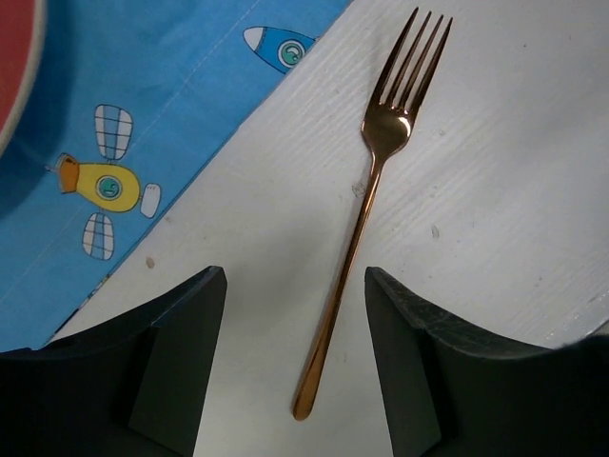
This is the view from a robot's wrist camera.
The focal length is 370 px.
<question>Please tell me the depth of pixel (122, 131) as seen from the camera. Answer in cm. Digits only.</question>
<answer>16.2</answer>
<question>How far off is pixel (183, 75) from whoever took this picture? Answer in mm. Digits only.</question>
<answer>157</answer>
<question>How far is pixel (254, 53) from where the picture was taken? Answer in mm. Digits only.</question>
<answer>156</answer>
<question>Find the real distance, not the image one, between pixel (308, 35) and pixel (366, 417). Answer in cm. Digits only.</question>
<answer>20.4</answer>
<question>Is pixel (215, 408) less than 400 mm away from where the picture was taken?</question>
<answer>yes</answer>
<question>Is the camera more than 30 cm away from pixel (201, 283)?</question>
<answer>no</answer>
